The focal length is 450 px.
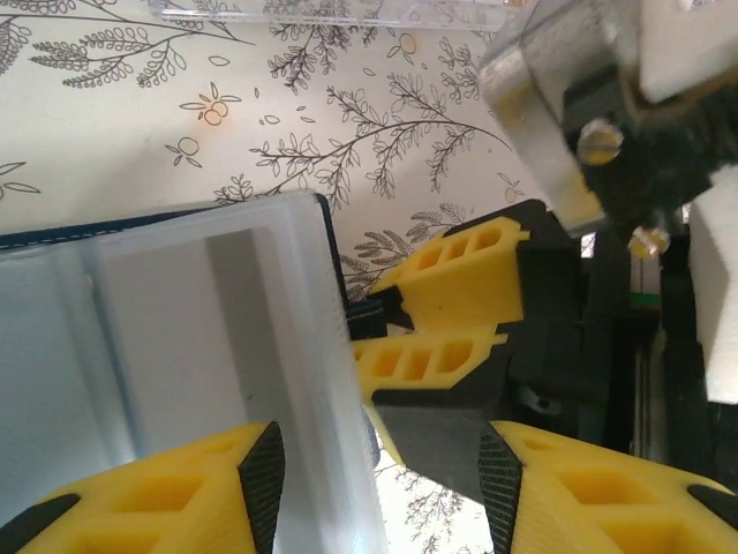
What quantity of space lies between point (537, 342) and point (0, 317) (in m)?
0.123

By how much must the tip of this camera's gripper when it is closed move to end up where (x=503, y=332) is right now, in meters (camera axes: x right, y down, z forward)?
(0.030, -0.021, 0.017)

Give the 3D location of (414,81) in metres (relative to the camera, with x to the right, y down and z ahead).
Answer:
(0.018, -0.085, 0.194)

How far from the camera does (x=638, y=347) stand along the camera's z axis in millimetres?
99

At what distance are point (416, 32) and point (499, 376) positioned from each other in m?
0.160

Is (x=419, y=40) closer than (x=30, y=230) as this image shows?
No

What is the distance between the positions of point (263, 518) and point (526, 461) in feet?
0.155

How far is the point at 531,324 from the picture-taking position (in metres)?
0.106

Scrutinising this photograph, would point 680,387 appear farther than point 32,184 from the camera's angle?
No

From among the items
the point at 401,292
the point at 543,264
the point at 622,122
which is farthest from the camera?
the point at 401,292

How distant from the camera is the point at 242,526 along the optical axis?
2.70 inches

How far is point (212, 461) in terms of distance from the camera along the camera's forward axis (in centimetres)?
7.2

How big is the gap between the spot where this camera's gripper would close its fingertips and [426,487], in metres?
0.113

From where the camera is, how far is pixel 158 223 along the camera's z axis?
0.415 feet

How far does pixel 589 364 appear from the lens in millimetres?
93

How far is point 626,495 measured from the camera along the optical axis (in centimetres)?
6.6

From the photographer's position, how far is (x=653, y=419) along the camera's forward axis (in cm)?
8.6

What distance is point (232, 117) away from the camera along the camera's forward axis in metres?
0.145

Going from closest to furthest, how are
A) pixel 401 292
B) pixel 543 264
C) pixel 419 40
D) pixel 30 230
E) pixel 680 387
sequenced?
pixel 680 387 → pixel 30 230 → pixel 543 264 → pixel 401 292 → pixel 419 40

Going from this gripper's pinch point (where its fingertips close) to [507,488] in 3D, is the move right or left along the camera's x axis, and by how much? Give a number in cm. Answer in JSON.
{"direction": "right", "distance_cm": 2.1}

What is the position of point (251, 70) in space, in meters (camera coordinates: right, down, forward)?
(-0.040, -0.069, 0.149)

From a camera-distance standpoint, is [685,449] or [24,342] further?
[24,342]

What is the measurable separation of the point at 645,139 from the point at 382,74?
0.141 m

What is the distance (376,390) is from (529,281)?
5.8cm

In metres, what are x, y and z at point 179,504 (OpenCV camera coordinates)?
(-0.031, 0.036, 0.070)

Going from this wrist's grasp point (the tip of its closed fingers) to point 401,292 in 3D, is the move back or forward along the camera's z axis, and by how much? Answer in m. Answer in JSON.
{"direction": "forward", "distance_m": 0.069}

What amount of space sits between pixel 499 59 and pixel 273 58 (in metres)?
0.111
